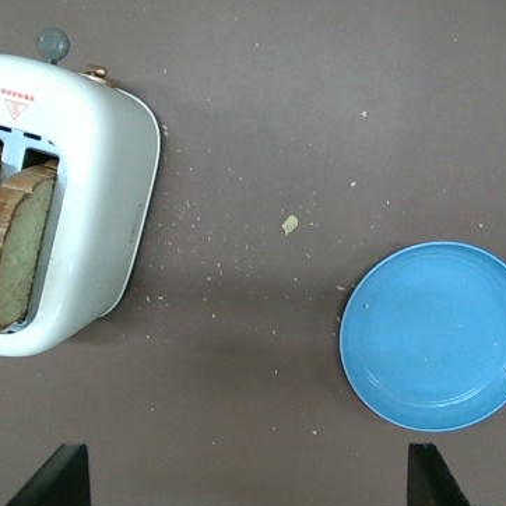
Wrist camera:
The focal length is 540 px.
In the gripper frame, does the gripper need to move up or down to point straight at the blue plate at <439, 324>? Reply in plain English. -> It's down.
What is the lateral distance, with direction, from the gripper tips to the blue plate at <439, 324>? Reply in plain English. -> 17cm right, approximately.
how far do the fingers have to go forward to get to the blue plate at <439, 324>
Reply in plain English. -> Something like 39cm.
